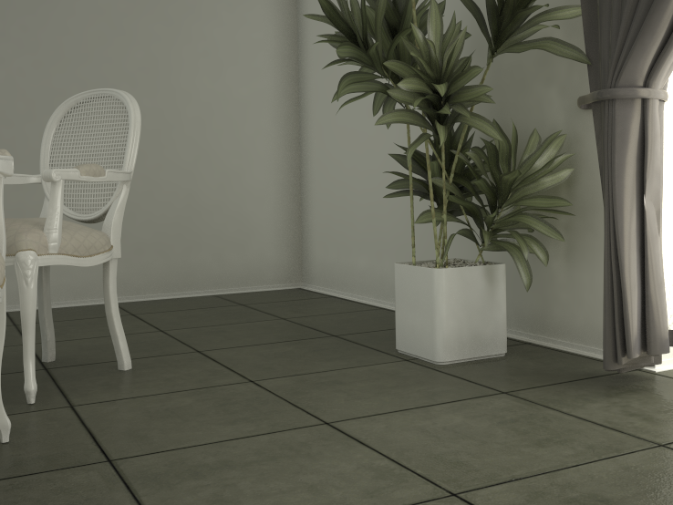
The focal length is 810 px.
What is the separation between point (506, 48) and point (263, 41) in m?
2.71

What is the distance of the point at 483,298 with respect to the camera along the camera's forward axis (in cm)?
301

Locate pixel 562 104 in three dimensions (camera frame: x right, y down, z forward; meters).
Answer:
(0.89, -0.58, 3.11)

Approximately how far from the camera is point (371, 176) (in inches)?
178

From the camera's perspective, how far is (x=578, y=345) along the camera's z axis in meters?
3.11

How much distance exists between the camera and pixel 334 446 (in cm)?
206

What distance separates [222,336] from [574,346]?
1.54 meters

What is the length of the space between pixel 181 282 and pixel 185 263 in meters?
0.12

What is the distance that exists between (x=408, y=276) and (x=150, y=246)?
93.6 inches

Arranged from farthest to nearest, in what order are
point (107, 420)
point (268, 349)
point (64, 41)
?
point (64, 41) → point (268, 349) → point (107, 420)

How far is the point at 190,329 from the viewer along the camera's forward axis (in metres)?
3.88

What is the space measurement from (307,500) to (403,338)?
4.90ft

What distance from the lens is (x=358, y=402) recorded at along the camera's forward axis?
2470 mm

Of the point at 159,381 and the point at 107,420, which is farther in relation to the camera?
the point at 159,381

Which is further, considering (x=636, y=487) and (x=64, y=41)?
(x=64, y=41)

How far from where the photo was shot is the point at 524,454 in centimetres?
195

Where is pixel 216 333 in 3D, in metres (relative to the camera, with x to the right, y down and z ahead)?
(-0.55, 0.37, 3.76)

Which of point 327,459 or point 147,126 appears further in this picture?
point 147,126

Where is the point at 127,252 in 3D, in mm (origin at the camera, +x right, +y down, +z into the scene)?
(-1265, -5, 4934)

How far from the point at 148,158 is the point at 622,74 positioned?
325 cm

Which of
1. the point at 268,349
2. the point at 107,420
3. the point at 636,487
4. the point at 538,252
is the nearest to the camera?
the point at 636,487

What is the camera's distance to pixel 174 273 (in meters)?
5.07

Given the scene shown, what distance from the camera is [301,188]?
5.40m
